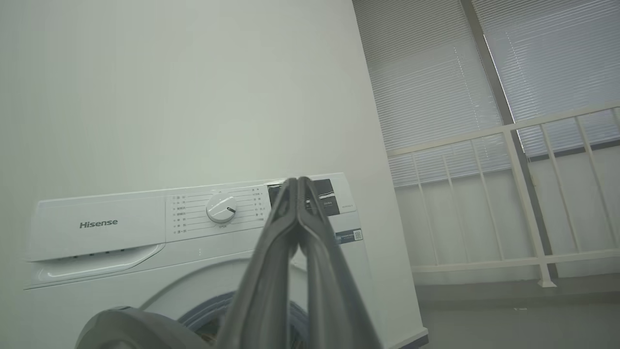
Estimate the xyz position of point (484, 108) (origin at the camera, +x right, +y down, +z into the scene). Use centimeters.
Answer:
(125.0, -42.1, 163.9)

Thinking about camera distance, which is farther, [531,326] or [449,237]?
[449,237]

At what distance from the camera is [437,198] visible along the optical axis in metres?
1.817

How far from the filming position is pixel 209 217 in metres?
0.453

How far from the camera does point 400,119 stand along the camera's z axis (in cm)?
189.2

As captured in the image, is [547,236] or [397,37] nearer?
[547,236]

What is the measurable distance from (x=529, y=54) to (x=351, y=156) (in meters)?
1.516

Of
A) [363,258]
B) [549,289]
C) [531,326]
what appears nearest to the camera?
[363,258]

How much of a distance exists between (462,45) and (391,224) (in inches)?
56.55

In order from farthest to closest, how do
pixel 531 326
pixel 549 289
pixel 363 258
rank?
pixel 549 289
pixel 531 326
pixel 363 258

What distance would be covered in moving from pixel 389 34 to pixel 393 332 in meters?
2.006

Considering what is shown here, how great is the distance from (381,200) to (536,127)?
1256 mm

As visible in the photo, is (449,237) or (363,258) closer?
(363,258)

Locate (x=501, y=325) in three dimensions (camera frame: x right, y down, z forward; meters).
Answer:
(1.055, 0.854, 1.231)

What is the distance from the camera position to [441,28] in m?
1.739

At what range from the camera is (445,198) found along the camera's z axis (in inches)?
70.52

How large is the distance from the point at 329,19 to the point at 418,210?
1.502 metres

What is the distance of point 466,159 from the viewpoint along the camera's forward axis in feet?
5.641

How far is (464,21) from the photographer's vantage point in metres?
1.673

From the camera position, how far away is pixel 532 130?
5.024 feet

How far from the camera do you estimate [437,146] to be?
1.791m

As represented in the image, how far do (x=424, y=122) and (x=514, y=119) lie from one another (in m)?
0.572

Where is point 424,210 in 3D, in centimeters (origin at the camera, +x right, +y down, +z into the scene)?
(91.7, 33.4, 186.3)
